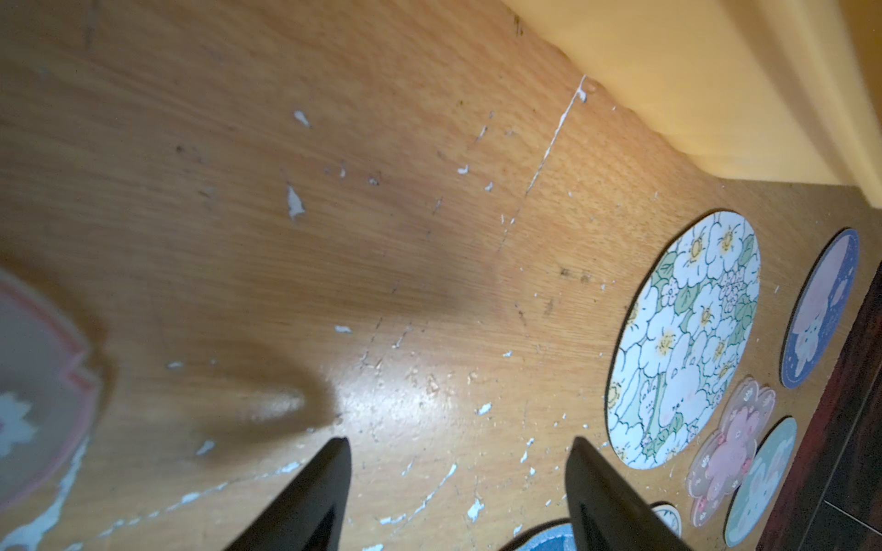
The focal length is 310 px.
Input: Dragging the floral coaster seen at 690,318 to the right in the image: away from the centre or toward the centre?
Output: away from the centre
Input: Pulling the floral coaster seen at 690,318 to centre it in the picture: is the leading edge its right or left side?
Output: left
